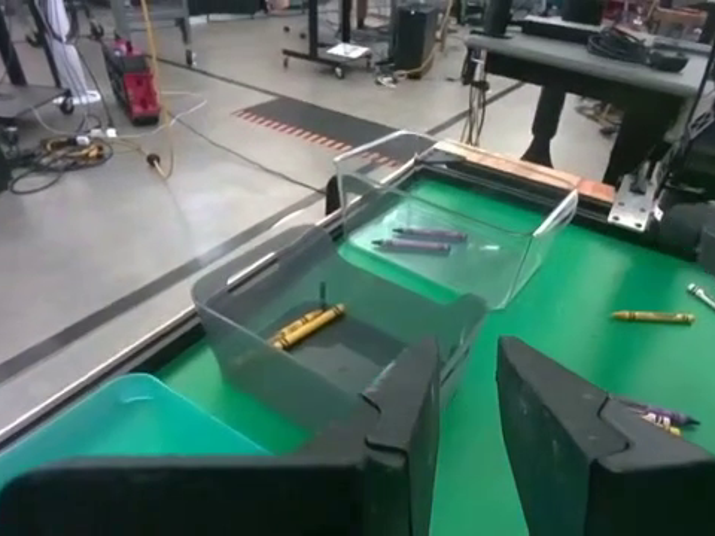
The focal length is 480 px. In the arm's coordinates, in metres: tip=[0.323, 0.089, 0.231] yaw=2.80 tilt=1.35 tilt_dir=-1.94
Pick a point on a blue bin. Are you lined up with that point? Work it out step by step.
Blue bin: at (131, 419)
Spot straight below the gripper: below the image
Error right in the image: about -0.179 m
Error up in the image: about 0.126 m
Image right, in the arm's axes = (cos(yaw), sin(yaw)) = (cos(2.80), sin(2.80)) = (-0.942, 0.335)
Image up, in the arm's axes = (-sin(yaw), cos(yaw)) = (-0.335, -0.942)
Move = error right * image right + error up * image up = -0.179 * (-0.942, 0.335) + 0.126 * (-0.335, -0.942) = (0.126, -0.179) m
Target = tip + move = (0.323, 0.089) + (0.126, -0.179) = (0.449, -0.090) m
Length of the move = sqrt(0.126^2 + (-0.179)^2) = 0.219 m
Lined up (within 0.02 m)? 0.219 >= 0.02, so no
